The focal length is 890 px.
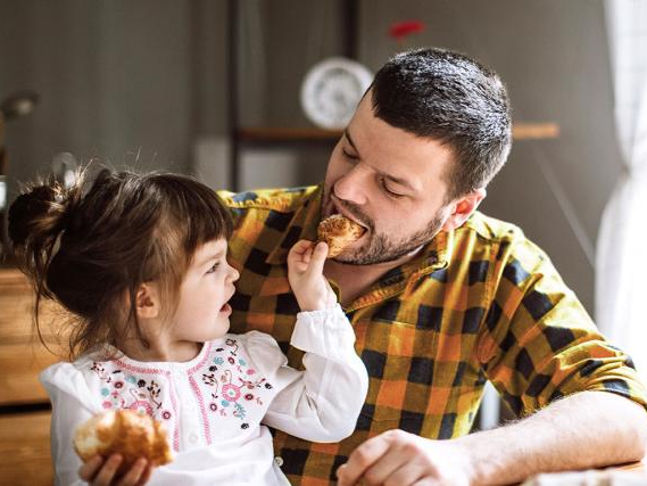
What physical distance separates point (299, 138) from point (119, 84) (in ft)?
2.49

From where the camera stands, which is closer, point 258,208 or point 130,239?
point 130,239

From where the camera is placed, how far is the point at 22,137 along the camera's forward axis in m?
3.17

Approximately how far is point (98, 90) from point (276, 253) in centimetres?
193

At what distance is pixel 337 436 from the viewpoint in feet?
4.70

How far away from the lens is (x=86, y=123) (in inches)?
129

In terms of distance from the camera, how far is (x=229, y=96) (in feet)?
11.4

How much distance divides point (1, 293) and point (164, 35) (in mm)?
1353

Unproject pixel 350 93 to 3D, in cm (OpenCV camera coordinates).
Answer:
(9, -52, 309)

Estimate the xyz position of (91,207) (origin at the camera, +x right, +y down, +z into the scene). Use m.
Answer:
(-0.35, -0.05, 1.34)

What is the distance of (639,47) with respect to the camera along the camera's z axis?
2252 millimetres

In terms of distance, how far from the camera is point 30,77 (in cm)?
317

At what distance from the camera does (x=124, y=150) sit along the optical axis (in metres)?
3.34

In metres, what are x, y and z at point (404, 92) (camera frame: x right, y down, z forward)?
(0.14, -0.25, 1.50)

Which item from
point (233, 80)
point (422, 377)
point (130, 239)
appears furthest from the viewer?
point (233, 80)

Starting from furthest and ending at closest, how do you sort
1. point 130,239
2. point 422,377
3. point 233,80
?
point 233,80
point 422,377
point 130,239

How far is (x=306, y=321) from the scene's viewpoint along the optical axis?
1.38 m

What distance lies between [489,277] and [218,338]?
1.61ft

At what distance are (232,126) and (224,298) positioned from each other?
1976mm

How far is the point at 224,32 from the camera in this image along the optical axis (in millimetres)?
3469

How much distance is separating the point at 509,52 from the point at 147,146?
1401 millimetres

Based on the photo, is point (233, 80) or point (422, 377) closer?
point (422, 377)

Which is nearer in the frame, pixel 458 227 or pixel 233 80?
pixel 458 227
